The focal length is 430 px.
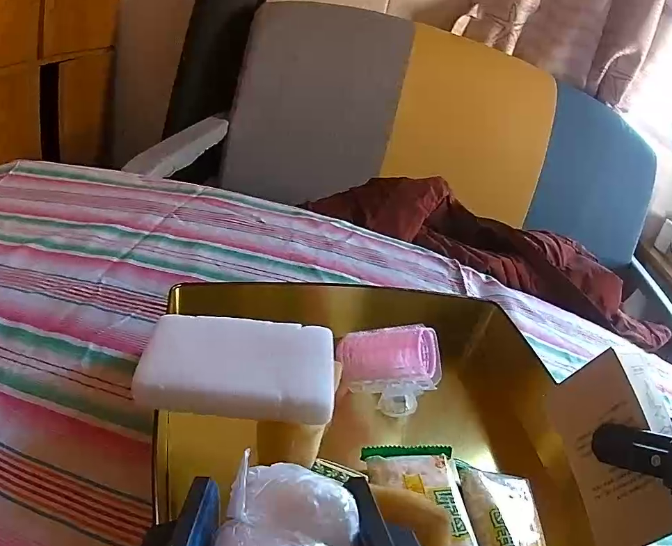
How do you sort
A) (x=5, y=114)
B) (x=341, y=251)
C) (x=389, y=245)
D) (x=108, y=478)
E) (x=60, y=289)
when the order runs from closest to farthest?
(x=108, y=478) < (x=60, y=289) < (x=341, y=251) < (x=389, y=245) < (x=5, y=114)

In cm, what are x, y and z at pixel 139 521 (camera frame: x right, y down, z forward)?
(-10.4, 12.9, 18.1)

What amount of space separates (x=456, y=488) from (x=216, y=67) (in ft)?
3.592

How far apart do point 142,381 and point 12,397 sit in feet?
0.454

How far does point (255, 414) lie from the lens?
182 mm

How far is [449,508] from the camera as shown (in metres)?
0.206

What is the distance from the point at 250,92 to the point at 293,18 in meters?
0.225

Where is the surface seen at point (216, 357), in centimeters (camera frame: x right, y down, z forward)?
(-5.8, 4.0, 19.8)

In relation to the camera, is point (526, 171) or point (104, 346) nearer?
point (104, 346)

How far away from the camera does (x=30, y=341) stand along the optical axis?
268 millimetres

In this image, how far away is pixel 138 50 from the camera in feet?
3.796

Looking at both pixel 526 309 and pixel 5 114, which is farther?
pixel 5 114

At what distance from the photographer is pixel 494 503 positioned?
21.5 centimetres

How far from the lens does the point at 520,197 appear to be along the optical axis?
99.1 centimetres

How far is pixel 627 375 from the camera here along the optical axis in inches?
6.49

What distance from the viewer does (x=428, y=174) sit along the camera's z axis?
3.265 feet

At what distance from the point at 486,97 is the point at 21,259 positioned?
983mm

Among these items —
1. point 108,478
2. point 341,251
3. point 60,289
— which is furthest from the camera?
point 341,251

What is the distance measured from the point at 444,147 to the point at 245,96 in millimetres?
480

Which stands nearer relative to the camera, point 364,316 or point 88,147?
point 364,316

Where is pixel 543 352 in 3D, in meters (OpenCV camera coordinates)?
(0.230, 0.074, 0.427)

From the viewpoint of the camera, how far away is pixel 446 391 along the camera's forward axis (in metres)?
0.325

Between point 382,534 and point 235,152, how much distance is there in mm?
1034
